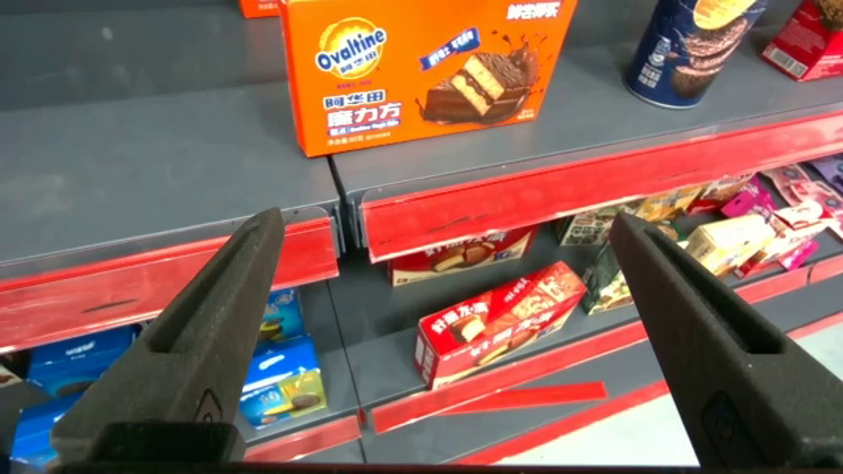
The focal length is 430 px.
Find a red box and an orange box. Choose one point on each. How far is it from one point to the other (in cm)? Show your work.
Red box: pixel (488, 327), depth ≈ 53.6 cm
Orange box: pixel (411, 70), depth ≈ 25.1 cm
Difference across the image ≈ 22.9 cm
Depth difference = 53.6 - 25.1 = 28.5 cm
Distance = √(difference across the image² + depth difference²) = √(22.9² + 28.5²) = 36.6 cm
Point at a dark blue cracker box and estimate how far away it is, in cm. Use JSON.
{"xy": [282, 395], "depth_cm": 49.2}
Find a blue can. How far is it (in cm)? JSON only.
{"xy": [698, 28], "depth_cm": 29.5}
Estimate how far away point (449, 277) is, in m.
0.710
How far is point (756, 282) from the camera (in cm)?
73.7
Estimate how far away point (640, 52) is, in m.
0.335
